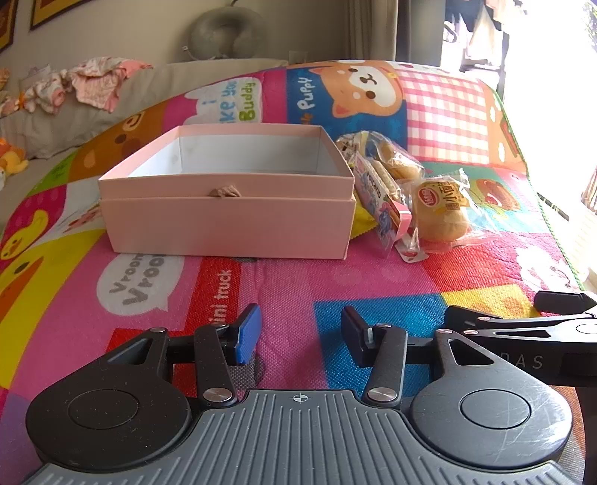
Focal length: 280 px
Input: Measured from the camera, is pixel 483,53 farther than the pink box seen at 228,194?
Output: yep
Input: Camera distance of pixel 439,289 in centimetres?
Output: ~19.9 cm
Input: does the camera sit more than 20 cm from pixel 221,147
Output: yep
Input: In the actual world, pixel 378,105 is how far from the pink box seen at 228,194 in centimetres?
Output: ~34.1 cm
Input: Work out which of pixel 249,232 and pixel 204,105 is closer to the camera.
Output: pixel 249,232
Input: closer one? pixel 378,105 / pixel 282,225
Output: pixel 282,225
